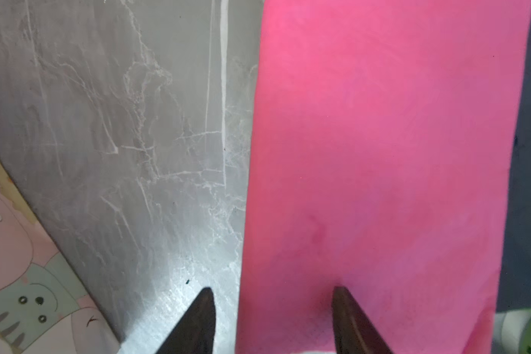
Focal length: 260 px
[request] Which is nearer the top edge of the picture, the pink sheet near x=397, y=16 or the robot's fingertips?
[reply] The pink sheet near x=397, y=16
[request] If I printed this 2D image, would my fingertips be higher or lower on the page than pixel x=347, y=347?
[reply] Higher
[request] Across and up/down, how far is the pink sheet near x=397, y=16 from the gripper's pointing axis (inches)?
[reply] Right by 2.0 inches, up by 3.4 inches
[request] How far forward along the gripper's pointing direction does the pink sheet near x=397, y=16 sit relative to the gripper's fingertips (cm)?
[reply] Roughly 5.0 centimeters
